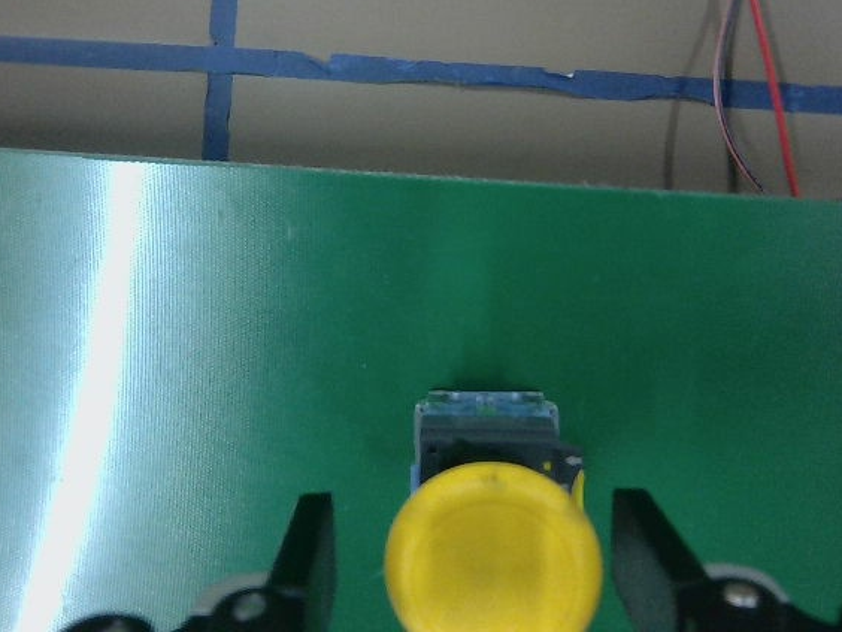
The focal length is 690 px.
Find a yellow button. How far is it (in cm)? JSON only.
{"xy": [491, 546], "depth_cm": 14.5}
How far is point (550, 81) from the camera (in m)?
0.25
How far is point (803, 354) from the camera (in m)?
0.18
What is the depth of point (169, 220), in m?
0.19
